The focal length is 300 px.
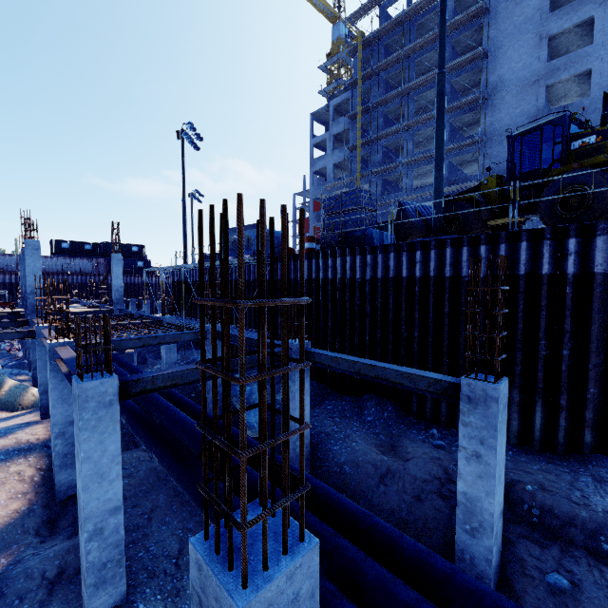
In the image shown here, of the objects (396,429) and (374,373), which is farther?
(396,429)

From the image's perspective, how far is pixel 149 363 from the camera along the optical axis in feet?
66.2

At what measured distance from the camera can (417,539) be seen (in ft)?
22.2

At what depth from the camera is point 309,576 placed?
6.33 ft

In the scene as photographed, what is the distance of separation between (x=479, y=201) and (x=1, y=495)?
23.7 m

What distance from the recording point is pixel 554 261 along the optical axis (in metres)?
8.00

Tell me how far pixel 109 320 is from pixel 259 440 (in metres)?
4.58

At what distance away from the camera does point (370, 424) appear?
10922 millimetres

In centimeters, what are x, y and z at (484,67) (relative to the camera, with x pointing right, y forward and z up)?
(1748, 2952, 2292)

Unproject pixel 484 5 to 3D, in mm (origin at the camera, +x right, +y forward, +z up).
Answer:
(16790, 28203, 27718)

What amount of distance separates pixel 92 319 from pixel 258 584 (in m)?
20.4

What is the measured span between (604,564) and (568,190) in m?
9.42

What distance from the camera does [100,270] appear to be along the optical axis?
45000 mm

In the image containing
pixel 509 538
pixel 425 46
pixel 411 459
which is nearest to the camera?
pixel 509 538

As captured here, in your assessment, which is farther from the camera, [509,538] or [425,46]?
[425,46]

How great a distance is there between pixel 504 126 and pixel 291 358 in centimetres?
3673

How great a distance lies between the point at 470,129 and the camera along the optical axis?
34.8m

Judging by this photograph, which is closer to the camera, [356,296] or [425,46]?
[356,296]

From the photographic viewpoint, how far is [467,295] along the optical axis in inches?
373

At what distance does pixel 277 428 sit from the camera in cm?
1139

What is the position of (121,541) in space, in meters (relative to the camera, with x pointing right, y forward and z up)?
(-3.44, 5.71, -4.45)

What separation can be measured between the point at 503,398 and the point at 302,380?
197 inches

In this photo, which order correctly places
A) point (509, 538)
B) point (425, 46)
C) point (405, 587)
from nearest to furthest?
point (405, 587) < point (509, 538) < point (425, 46)
